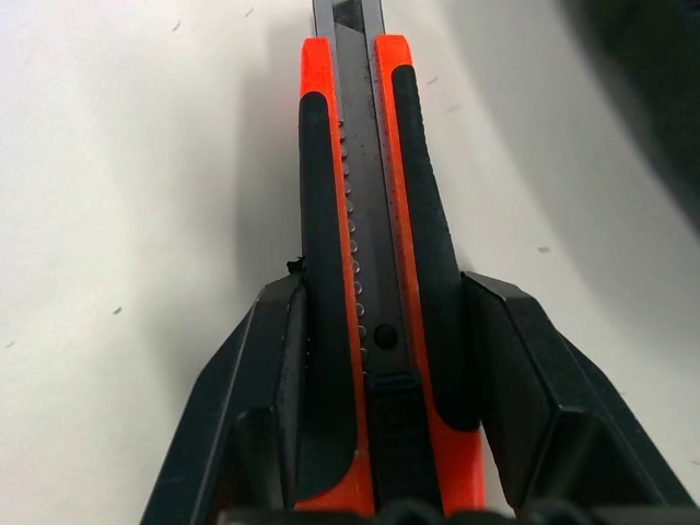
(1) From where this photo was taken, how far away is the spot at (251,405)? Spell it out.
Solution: six centimetres
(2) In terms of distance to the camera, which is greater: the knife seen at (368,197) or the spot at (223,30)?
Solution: the spot at (223,30)
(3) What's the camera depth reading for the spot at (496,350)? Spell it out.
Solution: seven centimetres
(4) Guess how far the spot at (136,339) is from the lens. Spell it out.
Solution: ten centimetres
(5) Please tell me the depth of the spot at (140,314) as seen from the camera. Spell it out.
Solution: ten centimetres
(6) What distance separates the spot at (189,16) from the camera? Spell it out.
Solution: thirteen centimetres
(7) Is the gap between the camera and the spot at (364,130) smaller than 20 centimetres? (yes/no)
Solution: yes
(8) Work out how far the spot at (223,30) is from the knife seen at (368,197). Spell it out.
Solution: eight centimetres
